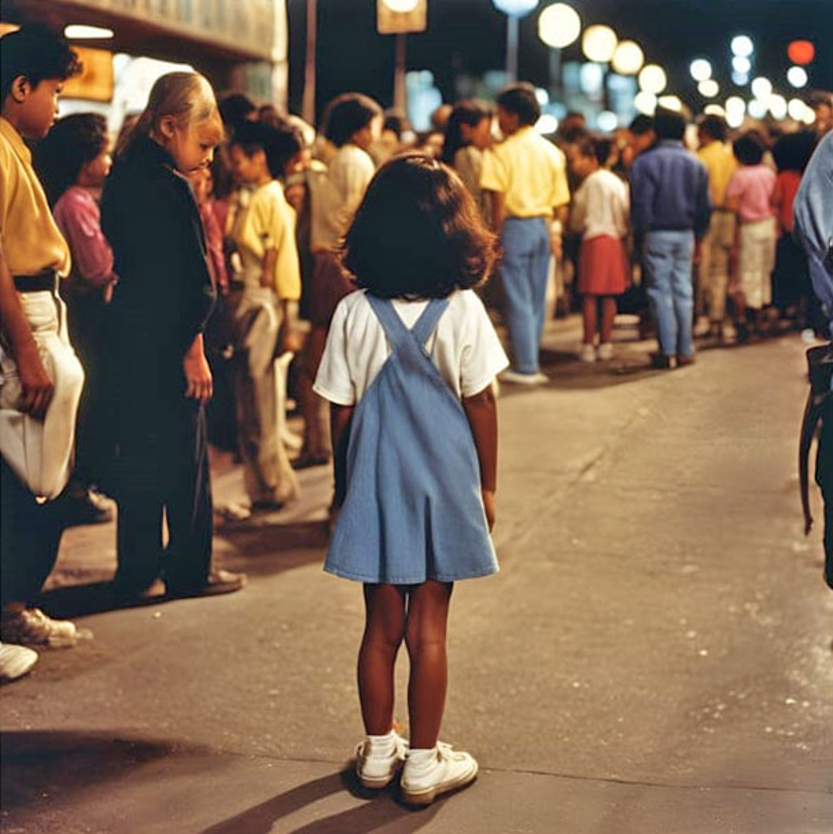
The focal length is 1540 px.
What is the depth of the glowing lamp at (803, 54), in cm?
1637.5
